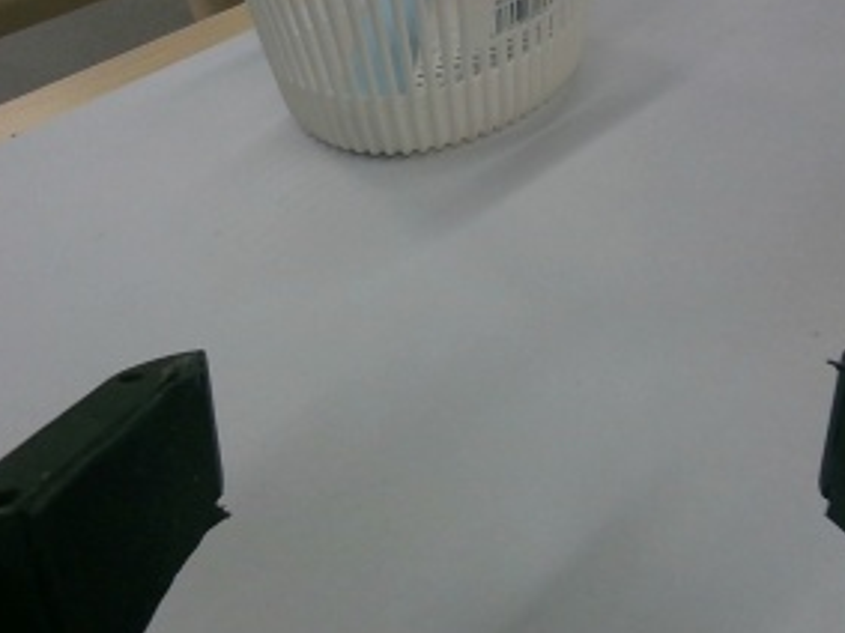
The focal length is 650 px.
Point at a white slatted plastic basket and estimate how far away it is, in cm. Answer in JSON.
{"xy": [413, 52], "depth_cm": 24.3}
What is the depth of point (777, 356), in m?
0.198
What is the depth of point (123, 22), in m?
1.525
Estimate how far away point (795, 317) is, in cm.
20.7
